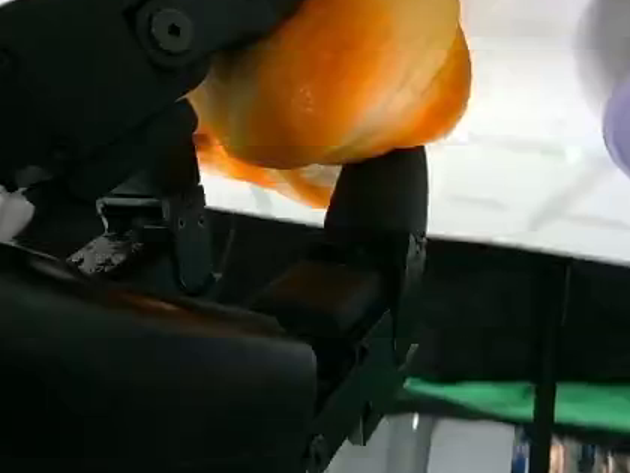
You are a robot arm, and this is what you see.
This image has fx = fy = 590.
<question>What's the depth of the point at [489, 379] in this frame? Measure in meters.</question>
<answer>about 0.75 m</answer>
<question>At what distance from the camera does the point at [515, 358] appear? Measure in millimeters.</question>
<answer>about 742 mm</answer>
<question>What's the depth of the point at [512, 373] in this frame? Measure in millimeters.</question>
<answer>about 744 mm</answer>
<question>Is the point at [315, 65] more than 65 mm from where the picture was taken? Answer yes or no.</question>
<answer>yes</answer>
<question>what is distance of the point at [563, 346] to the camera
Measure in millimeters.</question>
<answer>about 747 mm</answer>
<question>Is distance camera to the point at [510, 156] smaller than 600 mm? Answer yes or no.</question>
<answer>yes</answer>
